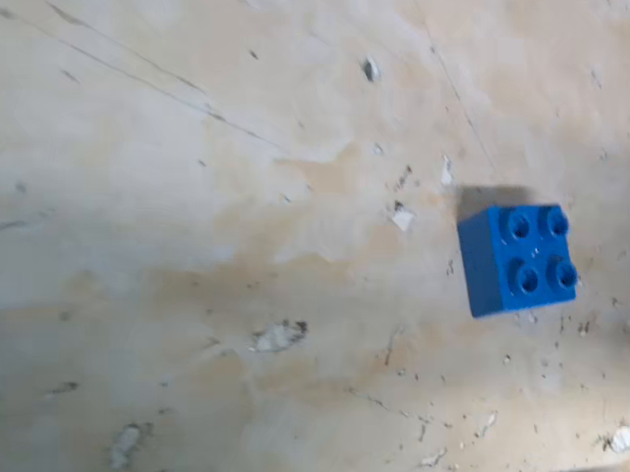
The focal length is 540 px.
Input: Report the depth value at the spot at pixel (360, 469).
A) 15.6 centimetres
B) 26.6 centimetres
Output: A
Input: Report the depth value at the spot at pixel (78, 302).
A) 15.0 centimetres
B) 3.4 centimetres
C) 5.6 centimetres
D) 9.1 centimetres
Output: A
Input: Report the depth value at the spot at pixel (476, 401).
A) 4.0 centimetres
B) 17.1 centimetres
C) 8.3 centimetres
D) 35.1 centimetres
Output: B
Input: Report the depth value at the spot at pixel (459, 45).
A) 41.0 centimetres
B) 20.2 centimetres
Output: B
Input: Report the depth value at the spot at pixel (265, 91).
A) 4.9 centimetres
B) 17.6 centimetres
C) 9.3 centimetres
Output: B
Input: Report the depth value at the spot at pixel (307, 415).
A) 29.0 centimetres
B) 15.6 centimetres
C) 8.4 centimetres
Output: B
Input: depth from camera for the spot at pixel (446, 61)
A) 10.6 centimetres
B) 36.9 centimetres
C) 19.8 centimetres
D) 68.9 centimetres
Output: C
